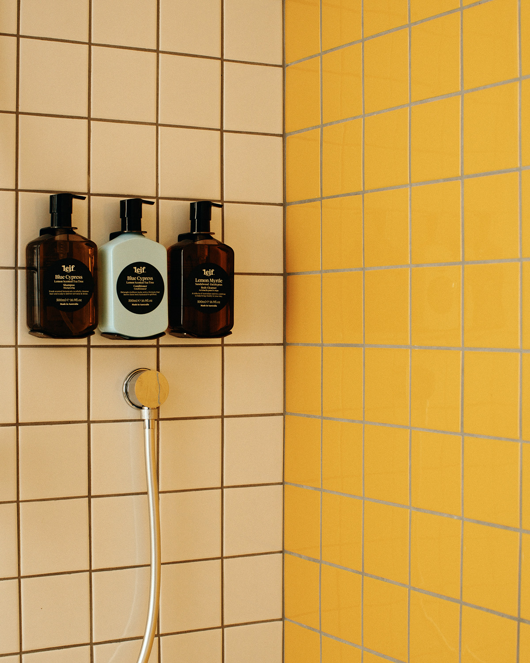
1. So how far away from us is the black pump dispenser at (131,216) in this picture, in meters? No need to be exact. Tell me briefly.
Maybe 1.4m.
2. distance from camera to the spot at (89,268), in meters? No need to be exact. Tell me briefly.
Looks like 1.4m.
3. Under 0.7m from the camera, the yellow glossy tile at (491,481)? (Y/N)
N
